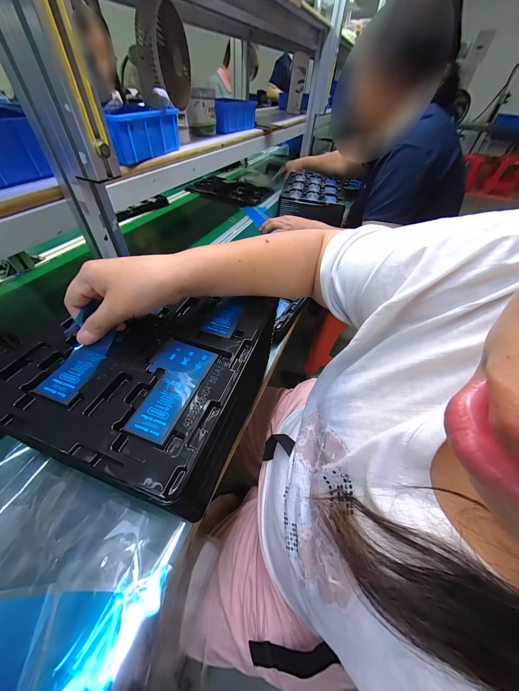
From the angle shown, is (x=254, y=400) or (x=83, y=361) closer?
(x=83, y=361)

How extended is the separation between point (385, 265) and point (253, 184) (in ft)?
3.97

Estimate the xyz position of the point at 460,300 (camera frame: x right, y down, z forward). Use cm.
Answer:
(14.5, -3.2, 17.1)

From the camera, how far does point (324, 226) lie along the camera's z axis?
0.75 meters

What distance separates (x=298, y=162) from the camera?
1.05m

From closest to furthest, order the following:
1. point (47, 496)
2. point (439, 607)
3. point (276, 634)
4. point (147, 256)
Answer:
point (439, 607), point (147, 256), point (47, 496), point (276, 634)

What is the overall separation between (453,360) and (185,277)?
0.23 m

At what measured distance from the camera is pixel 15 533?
0.26 m

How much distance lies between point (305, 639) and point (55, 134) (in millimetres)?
698

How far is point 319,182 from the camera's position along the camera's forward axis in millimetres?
972

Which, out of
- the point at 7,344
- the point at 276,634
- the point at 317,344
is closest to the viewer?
the point at 276,634

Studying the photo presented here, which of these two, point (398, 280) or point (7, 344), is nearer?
point (398, 280)

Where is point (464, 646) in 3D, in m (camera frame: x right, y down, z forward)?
(0.100, 0.147, 0.116)

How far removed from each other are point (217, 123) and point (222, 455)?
853mm

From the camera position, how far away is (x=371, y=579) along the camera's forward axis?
0.15 m

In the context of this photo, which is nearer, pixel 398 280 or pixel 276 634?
pixel 398 280

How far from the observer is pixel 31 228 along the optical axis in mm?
331

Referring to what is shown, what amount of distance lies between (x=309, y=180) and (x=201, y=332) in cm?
101.3

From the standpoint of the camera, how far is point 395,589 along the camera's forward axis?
0.459ft

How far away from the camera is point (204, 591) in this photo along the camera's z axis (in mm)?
400

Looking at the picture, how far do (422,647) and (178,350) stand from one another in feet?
0.87

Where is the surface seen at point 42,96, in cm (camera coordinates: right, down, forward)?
(-23.0, -26.5, 25.2)

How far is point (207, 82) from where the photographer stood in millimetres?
1753
